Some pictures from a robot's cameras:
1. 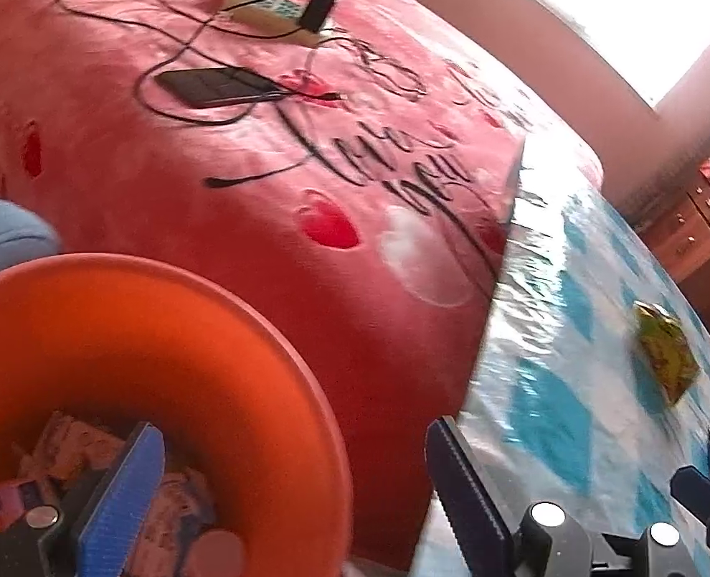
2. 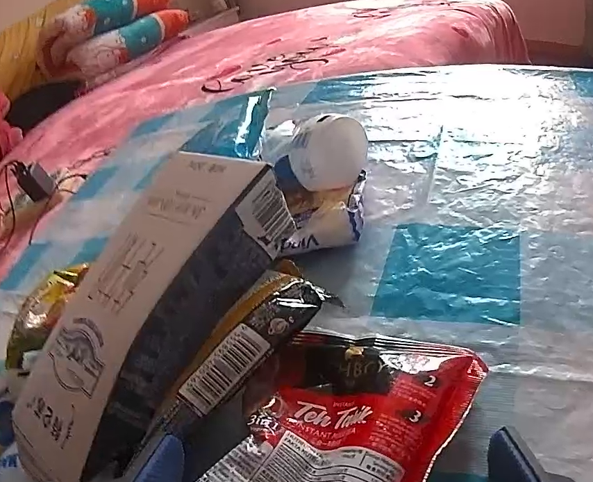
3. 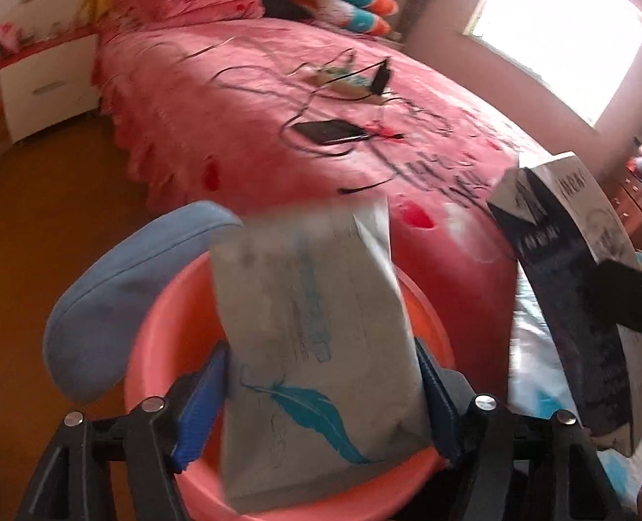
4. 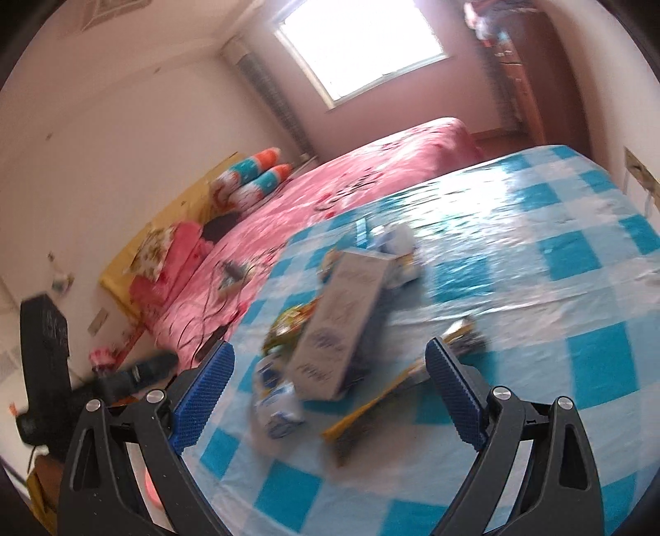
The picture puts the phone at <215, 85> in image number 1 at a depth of 15.2 in.
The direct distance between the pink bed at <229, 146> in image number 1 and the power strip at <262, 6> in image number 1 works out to 15.6 in.
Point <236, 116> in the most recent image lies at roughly 96.0 in from the camera.
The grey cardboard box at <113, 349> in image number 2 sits 5.1 in from the camera.
